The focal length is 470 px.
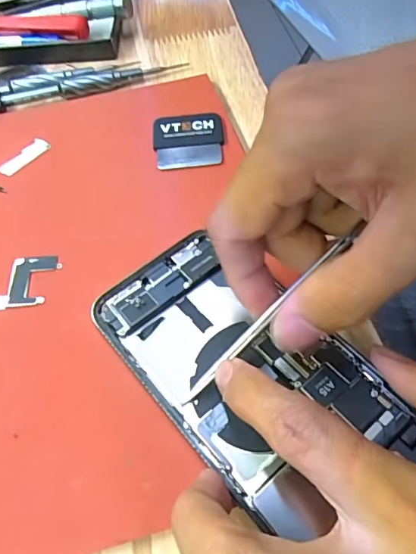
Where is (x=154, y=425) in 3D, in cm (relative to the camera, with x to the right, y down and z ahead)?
(-2.0, 5.7, 18.2)

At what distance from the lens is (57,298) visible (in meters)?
0.22

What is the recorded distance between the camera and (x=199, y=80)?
303 millimetres

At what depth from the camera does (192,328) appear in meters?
0.20

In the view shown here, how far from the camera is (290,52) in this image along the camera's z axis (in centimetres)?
167.1

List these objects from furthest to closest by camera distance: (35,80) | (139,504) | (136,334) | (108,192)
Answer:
(35,80)
(108,192)
(136,334)
(139,504)

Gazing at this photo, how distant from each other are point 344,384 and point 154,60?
0.845 ft

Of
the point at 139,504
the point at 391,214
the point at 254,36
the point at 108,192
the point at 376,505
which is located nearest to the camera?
the point at 376,505

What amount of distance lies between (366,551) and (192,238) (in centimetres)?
14.5

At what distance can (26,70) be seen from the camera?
326mm

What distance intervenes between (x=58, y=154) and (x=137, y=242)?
0.268 feet

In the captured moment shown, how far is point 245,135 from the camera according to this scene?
0.28m

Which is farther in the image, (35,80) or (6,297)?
(35,80)

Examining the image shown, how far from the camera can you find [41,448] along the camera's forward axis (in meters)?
0.18

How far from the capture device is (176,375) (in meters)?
0.19

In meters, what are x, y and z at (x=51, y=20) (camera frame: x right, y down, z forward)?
(-0.108, -0.178, 0.326)

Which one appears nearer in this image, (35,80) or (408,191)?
(408,191)

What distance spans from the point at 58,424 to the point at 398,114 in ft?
0.53

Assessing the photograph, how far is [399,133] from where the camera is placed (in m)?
0.13

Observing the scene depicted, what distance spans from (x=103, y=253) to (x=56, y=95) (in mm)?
131

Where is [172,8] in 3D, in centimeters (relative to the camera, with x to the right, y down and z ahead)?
(-2.7, -20.6, 35.7)

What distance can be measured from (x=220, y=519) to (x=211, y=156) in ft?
0.61

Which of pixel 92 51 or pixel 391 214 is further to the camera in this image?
pixel 92 51
